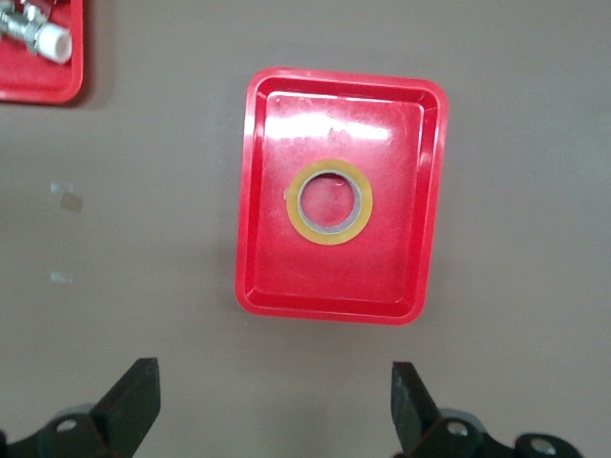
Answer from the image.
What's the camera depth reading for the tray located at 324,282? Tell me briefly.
Somewhere near 22.6 in.
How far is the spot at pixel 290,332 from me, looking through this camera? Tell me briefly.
The depth is 23.1 in.
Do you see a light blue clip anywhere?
no
